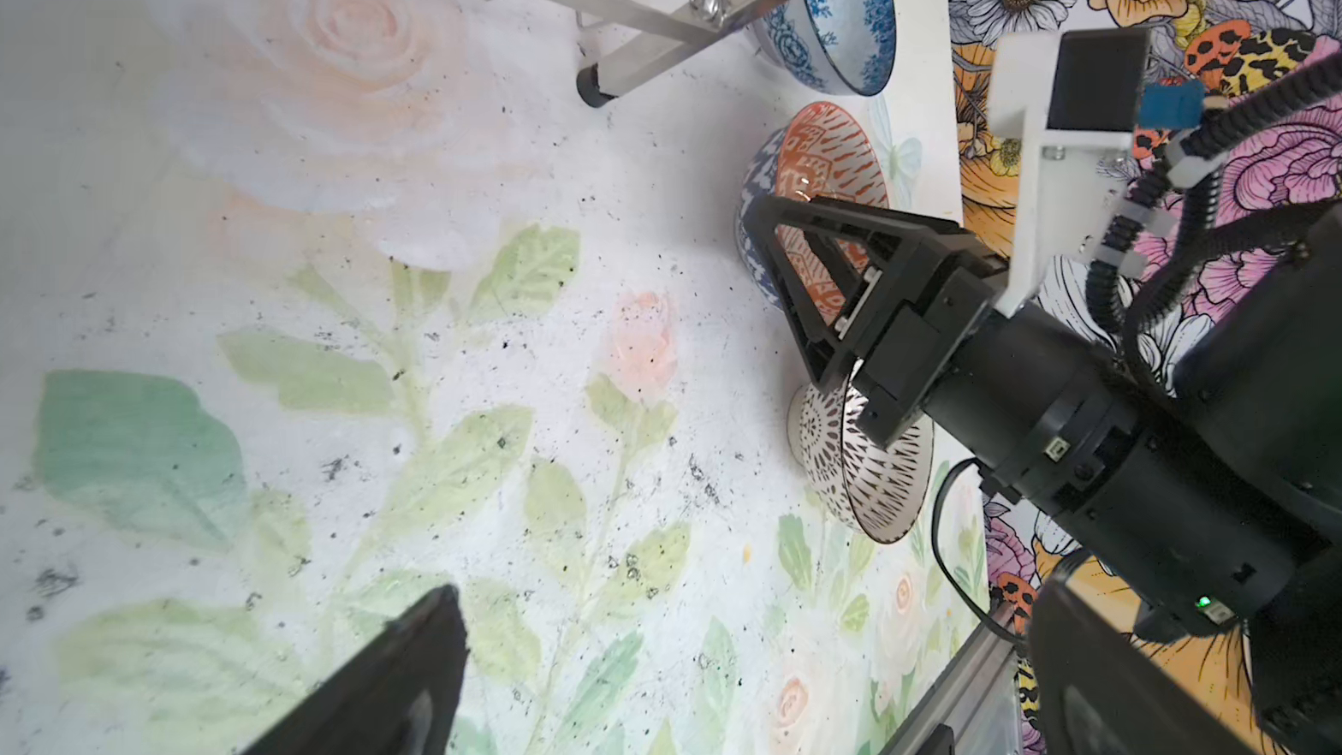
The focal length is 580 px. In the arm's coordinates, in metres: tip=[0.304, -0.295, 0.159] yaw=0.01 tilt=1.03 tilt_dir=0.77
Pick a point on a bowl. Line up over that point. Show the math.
Bowl: pixel (813, 160)
Spot straight below the gripper: (392, 518)
Error right in the image: about 0.202 m
Error up in the image: about 0.167 m
Image right, in the arm's axes = (cos(yaw), sin(yaw)) = (cos(0.01), sin(0.01)) = (1.000, 0.010)
Image up, in the arm's axes = (-sin(yaw), cos(yaw)) = (-0.010, 1.000)
Move = error right * image right + error up * image up = 0.202 * (1.000, 0.010) + 0.167 * (-0.010, 1.000) = (0.200, 0.169) m
Goal = tip + move = (0.304, -0.295) + (0.200, 0.169) = (0.504, -0.126) m
Distance to move = sqrt(0.200^2 + 0.169^2) = 0.262 m
Already lined up (within 0.02 m)? 0.262 >= 0.02, so no
